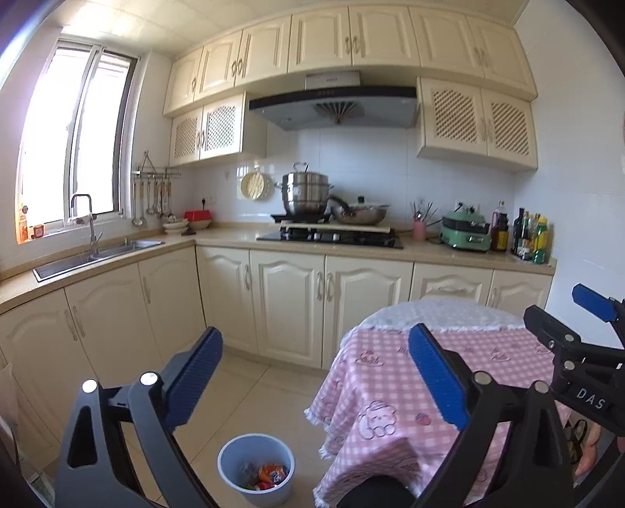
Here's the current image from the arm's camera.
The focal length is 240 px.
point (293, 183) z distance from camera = 1.318 meters
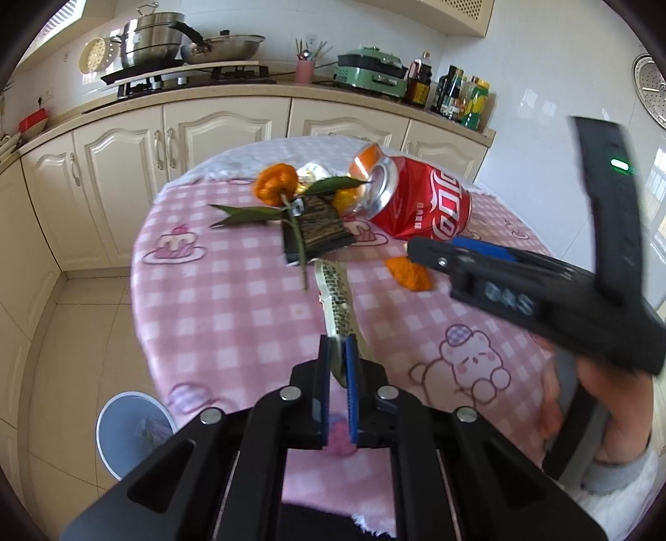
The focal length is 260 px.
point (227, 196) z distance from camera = 0.241 meters
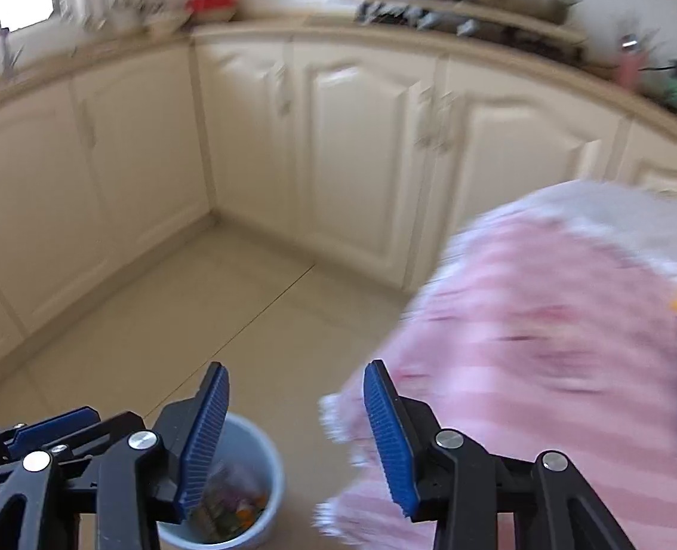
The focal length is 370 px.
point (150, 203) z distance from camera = 1.122 meters
